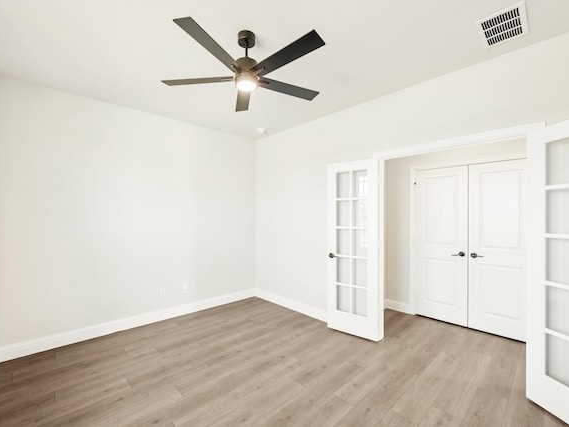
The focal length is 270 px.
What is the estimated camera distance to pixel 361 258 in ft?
11.3

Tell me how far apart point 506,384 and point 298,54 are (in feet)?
10.6

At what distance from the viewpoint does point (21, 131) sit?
9.18ft

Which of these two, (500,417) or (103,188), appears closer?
(500,417)

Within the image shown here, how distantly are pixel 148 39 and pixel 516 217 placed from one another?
4.38 meters

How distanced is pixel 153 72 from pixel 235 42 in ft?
3.29

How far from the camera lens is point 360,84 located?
9.55 ft

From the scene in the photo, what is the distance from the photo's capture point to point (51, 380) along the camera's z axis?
2403 mm

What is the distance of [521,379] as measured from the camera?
8.26 ft

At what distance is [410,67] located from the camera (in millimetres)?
2579

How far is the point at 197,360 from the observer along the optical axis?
281 centimetres

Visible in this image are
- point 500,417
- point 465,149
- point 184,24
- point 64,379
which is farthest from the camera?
point 465,149

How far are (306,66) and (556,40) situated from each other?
1934 millimetres

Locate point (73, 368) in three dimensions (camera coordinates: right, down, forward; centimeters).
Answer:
(-208, 153, 260)

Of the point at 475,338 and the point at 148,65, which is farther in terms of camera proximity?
the point at 475,338

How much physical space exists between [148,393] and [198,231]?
2352mm

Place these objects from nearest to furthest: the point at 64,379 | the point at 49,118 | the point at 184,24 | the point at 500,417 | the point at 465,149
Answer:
1. the point at 184,24
2. the point at 500,417
3. the point at 64,379
4. the point at 49,118
5. the point at 465,149

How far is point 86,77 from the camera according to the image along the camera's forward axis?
2718mm

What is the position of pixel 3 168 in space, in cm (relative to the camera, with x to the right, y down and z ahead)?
(-290, -46, 270)

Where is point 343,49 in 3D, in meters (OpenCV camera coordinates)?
(0.49, -1.38, 2.29)

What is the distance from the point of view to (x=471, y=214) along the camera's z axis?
3.71m

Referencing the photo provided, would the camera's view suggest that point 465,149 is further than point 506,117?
Yes

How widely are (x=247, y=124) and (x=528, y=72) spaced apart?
3203 mm
